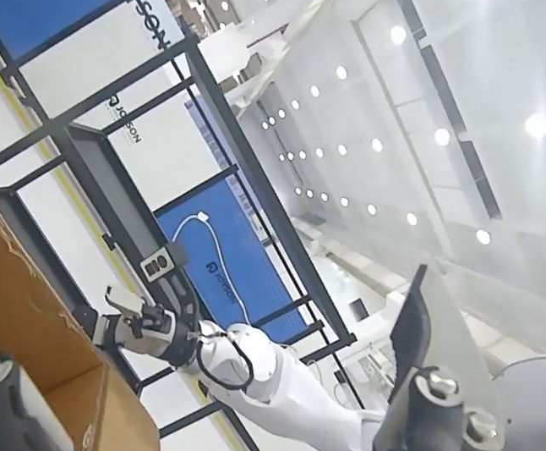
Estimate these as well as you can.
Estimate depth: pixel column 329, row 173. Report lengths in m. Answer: 6.66
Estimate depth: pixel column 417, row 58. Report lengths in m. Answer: 5.44
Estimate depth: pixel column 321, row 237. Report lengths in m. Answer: 6.55
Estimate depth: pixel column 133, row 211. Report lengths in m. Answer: 1.12
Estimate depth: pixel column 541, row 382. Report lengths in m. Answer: 0.50
